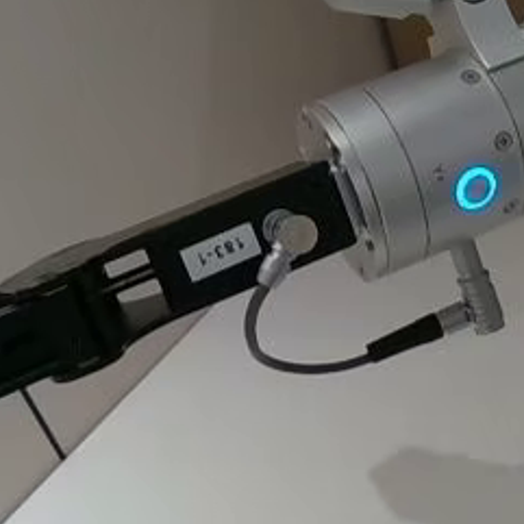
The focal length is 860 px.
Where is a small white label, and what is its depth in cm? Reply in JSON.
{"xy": [233, 246], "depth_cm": 23.5}
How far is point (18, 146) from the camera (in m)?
0.549
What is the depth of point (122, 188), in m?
0.625
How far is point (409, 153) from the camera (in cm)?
23.9
